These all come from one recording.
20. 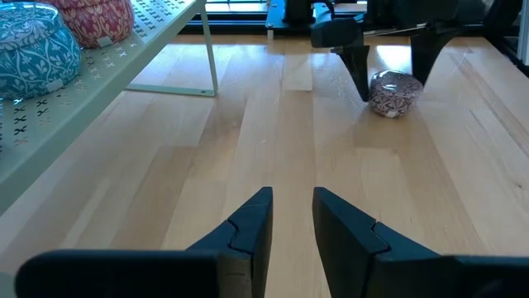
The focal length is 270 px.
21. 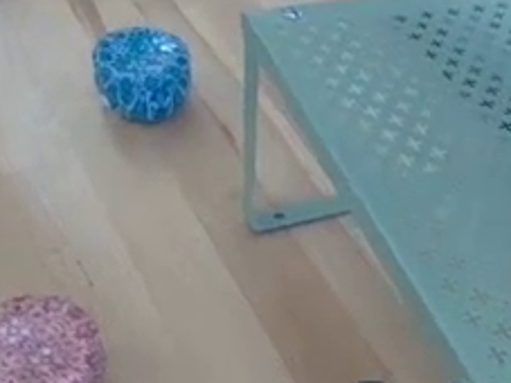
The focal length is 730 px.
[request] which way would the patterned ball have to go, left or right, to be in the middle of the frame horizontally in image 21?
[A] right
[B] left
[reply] [A] right
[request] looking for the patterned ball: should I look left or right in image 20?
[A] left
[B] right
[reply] [B] right
